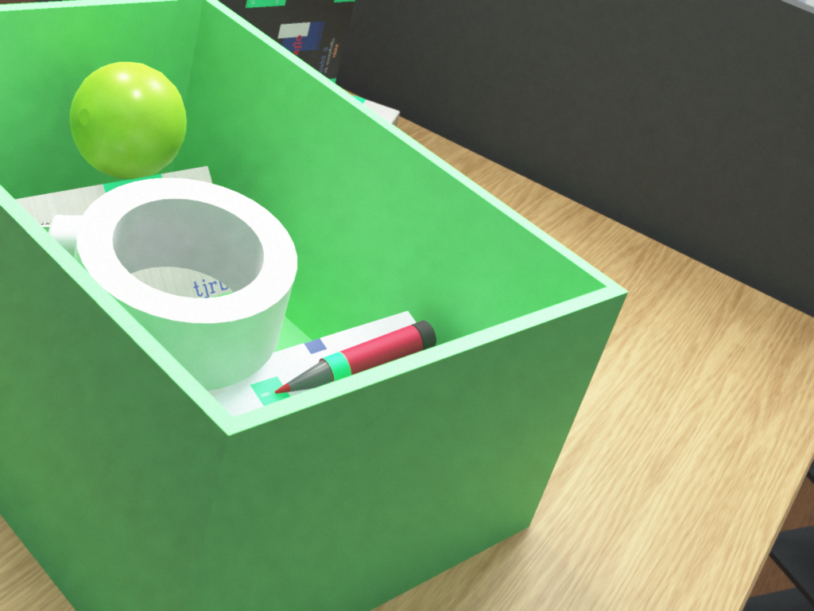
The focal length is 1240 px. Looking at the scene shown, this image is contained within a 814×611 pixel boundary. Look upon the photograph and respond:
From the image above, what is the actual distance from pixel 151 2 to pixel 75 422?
13.89 inches

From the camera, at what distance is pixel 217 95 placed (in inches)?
33.33

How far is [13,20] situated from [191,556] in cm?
38.9

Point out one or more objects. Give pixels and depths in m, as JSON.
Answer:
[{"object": "marker", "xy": [365, 356], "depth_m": 0.659}]

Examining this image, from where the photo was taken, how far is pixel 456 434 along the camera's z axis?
0.603 meters

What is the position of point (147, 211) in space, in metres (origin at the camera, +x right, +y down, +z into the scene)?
(-0.135, -0.049, 0.643)

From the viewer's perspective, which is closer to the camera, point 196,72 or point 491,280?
point 491,280

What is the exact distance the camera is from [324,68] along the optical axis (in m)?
1.030

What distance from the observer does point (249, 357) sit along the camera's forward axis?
620 millimetres

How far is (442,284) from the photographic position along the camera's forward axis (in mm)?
732

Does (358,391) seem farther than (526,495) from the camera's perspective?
No

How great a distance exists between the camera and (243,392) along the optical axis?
634 millimetres

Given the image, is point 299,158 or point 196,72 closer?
point 299,158

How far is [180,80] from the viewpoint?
860 millimetres

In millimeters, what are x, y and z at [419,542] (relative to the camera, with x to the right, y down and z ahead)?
(6, 122, 642)

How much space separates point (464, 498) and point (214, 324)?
0.541 ft

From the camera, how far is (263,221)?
651mm

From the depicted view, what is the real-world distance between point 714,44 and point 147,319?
0.624 m
